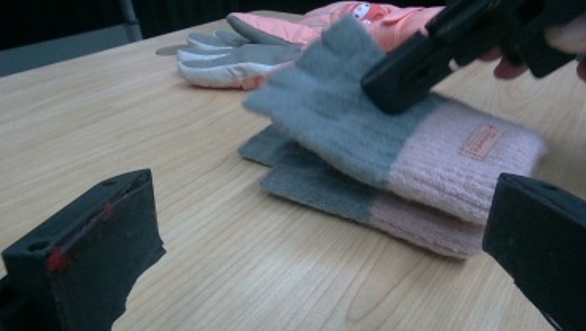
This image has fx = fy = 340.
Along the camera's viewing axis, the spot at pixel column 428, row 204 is 15.7 centimeters out.
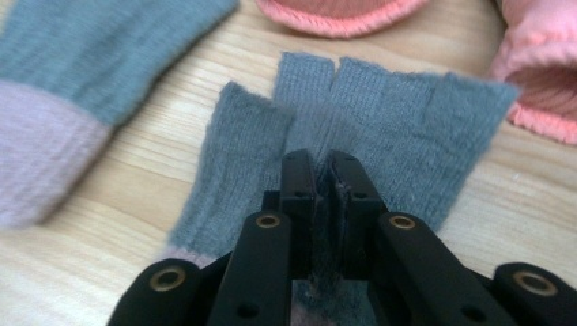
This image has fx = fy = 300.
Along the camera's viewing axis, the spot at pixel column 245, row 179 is 9.7 centimeters out.
